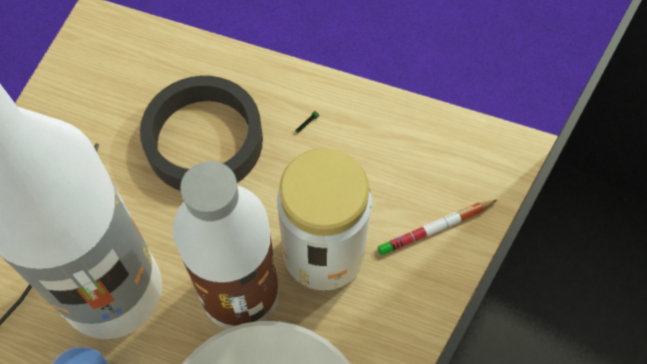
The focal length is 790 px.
[request] What's the distance from my viewpoint to the bottle @ 35,190?
[reply] 38 centimetres
[request] Camera distance of the point at 209,23?
[reply] 151 centimetres
[request] Between the point at 411,333 and the point at 605,15, which is at greater depth?
[reply] the point at 605,15
[request] Which one's nearer, the point at 118,57 or the point at 313,163?
[reply] the point at 313,163
